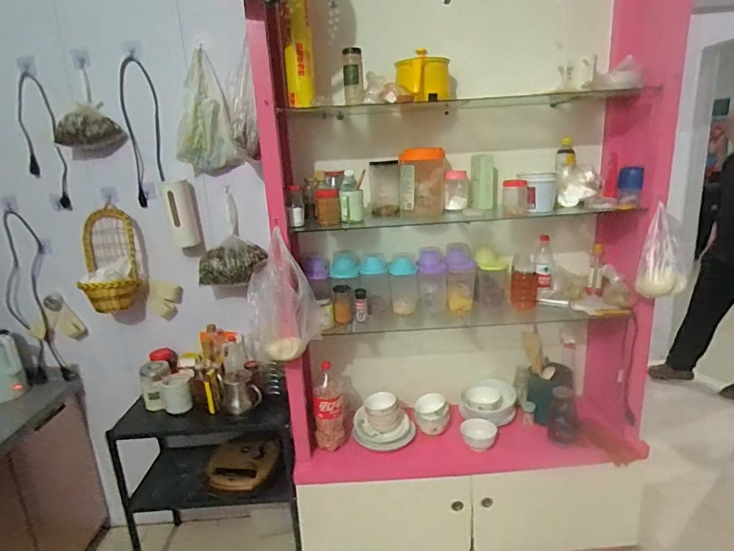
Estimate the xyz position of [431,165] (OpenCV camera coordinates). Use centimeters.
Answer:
(20.4, -35.0, 138.8)

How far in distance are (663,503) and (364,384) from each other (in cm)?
132.4

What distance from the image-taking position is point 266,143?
1.232 metres

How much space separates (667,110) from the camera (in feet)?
3.990

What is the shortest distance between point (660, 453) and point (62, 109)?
301.6 cm

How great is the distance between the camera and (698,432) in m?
2.250

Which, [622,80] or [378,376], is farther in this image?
[378,376]

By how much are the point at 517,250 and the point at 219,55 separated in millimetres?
1205

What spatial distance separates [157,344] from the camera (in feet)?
5.479

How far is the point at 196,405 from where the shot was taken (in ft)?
5.036

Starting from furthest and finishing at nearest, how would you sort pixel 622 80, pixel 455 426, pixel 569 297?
1. pixel 455 426
2. pixel 569 297
3. pixel 622 80

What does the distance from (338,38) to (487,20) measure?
19.45 inches

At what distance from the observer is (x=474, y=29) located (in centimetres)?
144.9

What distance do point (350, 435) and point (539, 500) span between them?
26.39 inches

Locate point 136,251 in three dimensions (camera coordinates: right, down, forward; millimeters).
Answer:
(-820, -85, 1553)

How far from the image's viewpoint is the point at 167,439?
5.045ft

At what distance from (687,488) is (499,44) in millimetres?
1949

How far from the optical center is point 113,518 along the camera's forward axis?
1.719 meters

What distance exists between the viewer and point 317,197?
145.2 centimetres

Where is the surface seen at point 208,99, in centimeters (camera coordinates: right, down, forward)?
(-52.2, -57.9, 144.3)

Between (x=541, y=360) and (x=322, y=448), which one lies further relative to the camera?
(x=541, y=360)

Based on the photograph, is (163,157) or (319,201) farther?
(163,157)

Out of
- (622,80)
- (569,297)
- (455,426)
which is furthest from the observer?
(455,426)
